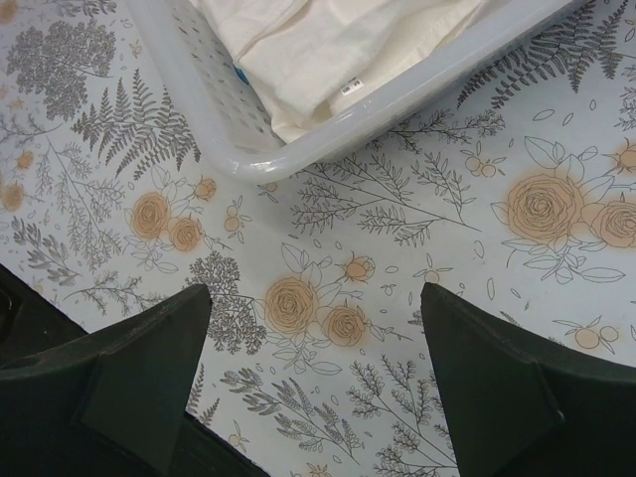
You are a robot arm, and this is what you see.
**Question:** I need to line up with the cream-white cloth at (299, 50). How far sideways (cm)?
**Answer:** 0.9 centimeters left

**Question:** The white basket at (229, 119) right of the gripper?
A. Yes
B. No
**Answer:** B. No

**Question:** Determine the axial distance between the fingertips and the cream-white cloth at (299, 50).
A. 63.8 centimeters
B. 13.5 centimeters
C. 6.2 centimeters
D. 29.3 centimeters
**Answer:** B. 13.5 centimeters

